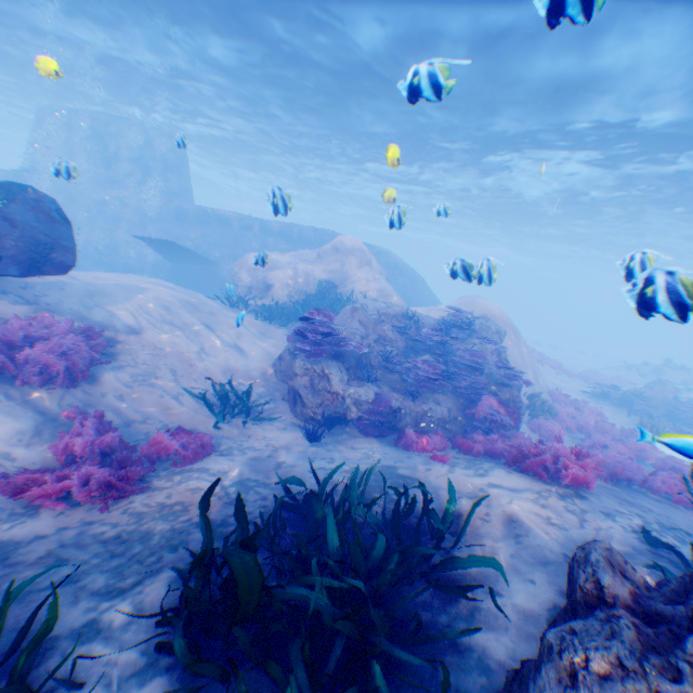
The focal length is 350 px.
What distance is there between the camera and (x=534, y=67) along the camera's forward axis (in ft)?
42.4

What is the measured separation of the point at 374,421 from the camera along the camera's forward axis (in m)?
8.88

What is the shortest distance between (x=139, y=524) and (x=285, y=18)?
1694cm

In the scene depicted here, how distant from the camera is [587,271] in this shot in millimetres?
58250

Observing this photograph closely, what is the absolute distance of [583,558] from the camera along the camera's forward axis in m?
3.05

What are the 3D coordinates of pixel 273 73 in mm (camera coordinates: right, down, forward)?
(-3566, -13340, 16906)

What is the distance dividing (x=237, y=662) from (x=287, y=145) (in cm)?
3018

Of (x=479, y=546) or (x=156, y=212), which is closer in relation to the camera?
(x=479, y=546)

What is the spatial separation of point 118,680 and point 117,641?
0.34 meters

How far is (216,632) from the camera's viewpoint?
3.09 metres

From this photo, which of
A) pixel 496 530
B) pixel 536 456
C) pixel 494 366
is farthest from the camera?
pixel 494 366

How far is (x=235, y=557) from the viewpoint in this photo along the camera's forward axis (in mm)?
2590

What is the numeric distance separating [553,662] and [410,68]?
18.3 m

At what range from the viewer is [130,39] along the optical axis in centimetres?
1650

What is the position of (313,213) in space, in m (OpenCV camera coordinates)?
(-5.37, -21.57, 56.34)

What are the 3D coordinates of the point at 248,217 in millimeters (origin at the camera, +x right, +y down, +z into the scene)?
(-6558, -8659, 23188)

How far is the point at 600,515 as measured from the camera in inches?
204

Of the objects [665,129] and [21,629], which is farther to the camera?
[665,129]

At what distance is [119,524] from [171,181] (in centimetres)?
2480

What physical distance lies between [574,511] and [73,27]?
87.3 ft

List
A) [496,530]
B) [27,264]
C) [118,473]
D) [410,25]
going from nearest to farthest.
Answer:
[496,530]
[118,473]
[27,264]
[410,25]

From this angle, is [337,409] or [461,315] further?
[461,315]

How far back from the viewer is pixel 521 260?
61094 millimetres
